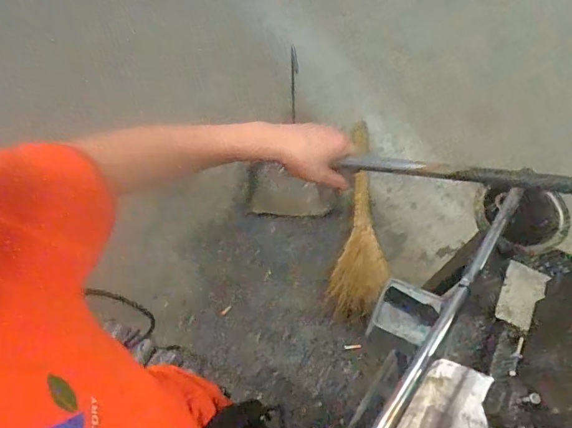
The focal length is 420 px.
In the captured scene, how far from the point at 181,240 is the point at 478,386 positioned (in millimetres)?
1162

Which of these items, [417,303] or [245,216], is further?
[245,216]

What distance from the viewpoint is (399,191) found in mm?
1573

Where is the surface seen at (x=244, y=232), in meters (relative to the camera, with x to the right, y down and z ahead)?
(-0.151, 0.067, 1.530)

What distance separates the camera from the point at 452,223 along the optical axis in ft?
5.097

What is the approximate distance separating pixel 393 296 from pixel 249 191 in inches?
37.14

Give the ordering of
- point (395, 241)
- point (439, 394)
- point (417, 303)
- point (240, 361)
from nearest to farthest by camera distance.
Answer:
1. point (439, 394)
2. point (417, 303)
3. point (240, 361)
4. point (395, 241)

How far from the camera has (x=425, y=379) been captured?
2.030 ft

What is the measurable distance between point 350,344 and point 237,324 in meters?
0.377

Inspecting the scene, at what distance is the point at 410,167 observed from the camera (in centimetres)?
50.4

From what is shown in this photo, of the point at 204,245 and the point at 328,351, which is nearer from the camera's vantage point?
the point at 328,351

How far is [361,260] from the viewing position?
1.452 m

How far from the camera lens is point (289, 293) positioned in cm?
145.1

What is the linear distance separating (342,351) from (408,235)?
0.480m

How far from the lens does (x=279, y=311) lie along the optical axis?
1.423 meters

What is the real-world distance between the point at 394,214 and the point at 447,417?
39.65 inches

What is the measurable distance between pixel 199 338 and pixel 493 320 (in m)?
0.968

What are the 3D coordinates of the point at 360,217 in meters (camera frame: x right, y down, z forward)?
(0.264, 0.012, 1.491)

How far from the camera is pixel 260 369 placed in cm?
135.0

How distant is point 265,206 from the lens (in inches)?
60.62

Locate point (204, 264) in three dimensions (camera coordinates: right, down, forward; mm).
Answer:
(-286, 179, 1481)

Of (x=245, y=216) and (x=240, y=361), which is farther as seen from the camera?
(x=245, y=216)

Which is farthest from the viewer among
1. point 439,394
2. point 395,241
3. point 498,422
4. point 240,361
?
point 395,241
